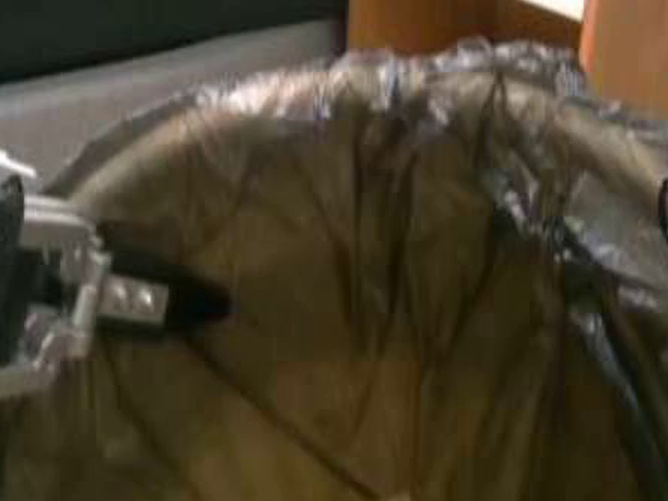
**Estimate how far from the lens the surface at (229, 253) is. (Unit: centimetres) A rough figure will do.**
25 cm

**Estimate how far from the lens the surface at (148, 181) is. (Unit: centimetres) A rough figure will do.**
22 cm

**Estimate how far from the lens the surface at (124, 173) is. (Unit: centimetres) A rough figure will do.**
22 cm

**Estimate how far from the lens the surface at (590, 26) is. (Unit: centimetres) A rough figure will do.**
74 cm

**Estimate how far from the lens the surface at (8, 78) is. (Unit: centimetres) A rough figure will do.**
80 cm

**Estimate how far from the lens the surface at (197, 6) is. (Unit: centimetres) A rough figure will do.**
92 cm

